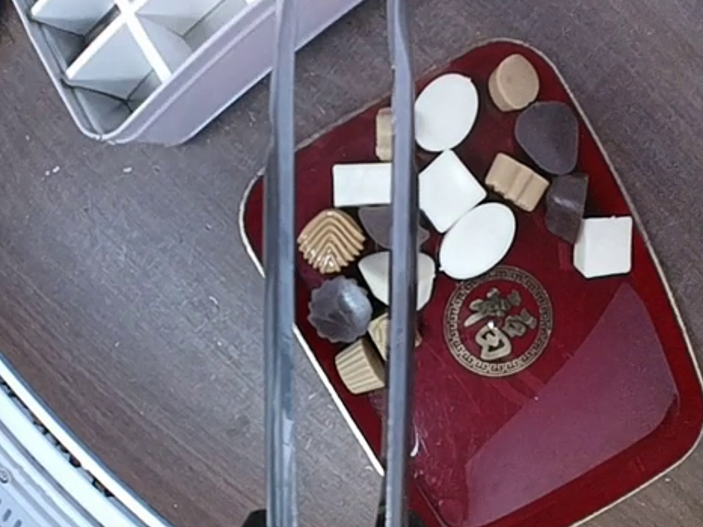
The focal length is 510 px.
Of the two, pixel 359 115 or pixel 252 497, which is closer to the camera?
pixel 359 115

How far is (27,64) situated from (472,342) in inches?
12.04

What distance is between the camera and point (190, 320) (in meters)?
0.261

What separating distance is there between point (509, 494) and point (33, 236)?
0.312m

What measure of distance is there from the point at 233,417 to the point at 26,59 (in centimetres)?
25.2

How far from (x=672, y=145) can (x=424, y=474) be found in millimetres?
218

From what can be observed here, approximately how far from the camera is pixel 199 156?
252 millimetres

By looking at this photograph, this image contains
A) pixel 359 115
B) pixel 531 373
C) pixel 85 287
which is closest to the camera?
pixel 359 115

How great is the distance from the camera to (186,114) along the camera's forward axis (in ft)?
0.708

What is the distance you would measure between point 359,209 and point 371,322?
5.2cm

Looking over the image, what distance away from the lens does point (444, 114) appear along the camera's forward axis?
0.718 ft

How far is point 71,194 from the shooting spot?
0.261 metres

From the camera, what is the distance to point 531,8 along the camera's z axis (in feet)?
0.754

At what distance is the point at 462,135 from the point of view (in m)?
0.220

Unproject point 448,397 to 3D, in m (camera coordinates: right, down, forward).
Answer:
(0.049, 0.067, 0.250)

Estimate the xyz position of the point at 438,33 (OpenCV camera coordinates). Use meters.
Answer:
(0.044, -0.114, 0.236)

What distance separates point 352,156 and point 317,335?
86 millimetres

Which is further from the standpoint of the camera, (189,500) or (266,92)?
(189,500)

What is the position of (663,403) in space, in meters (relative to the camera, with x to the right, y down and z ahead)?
(0.173, 0.077, 0.240)

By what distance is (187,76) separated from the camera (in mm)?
186

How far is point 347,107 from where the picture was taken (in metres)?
0.242

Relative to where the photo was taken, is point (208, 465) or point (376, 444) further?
point (208, 465)

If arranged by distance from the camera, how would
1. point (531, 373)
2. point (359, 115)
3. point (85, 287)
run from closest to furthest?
point (359, 115), point (531, 373), point (85, 287)
